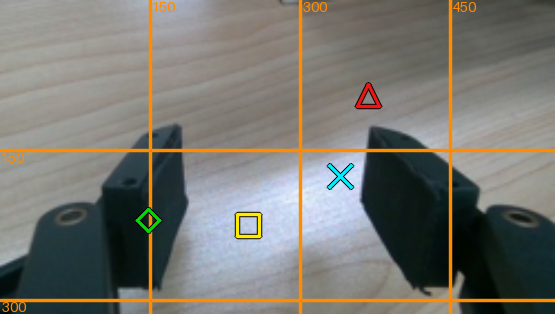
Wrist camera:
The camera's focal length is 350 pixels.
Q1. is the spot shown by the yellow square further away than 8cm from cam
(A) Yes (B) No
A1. A

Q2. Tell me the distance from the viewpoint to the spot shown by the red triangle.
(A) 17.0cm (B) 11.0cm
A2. A

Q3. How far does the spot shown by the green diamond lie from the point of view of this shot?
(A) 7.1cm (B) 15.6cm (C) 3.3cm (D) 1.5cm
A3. A

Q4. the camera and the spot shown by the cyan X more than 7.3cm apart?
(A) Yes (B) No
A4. A

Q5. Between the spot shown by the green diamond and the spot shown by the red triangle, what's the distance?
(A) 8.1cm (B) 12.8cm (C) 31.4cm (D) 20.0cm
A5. B

